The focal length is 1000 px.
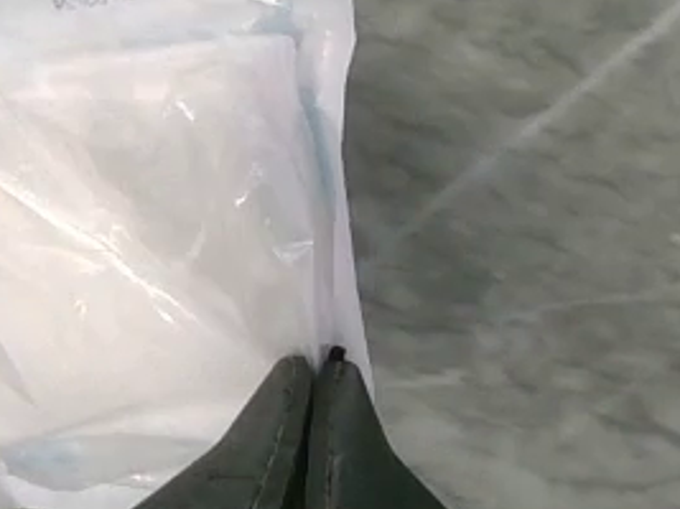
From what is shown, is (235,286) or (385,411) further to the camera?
(385,411)

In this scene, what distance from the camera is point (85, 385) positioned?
0.156m

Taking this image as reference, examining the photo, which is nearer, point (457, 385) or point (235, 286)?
point (235, 286)

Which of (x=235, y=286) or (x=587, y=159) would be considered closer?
(x=235, y=286)

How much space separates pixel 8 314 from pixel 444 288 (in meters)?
0.128

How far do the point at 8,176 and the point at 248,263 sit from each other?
39mm

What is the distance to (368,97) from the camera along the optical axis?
0.241 meters

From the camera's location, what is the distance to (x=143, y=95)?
0.449 ft

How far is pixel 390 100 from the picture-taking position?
0.793 feet

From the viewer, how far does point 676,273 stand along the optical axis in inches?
10.30

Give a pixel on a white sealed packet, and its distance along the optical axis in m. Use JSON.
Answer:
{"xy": [105, 212], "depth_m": 0.144}

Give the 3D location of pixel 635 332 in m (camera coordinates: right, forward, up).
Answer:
(0.078, 0.265, -0.021)

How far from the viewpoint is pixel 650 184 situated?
0.254m

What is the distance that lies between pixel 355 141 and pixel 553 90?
50 mm

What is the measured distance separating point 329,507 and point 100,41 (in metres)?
0.076

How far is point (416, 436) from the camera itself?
266 millimetres

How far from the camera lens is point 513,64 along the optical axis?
0.242 m

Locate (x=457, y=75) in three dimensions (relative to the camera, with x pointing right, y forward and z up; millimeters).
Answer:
(28, 242, 43)
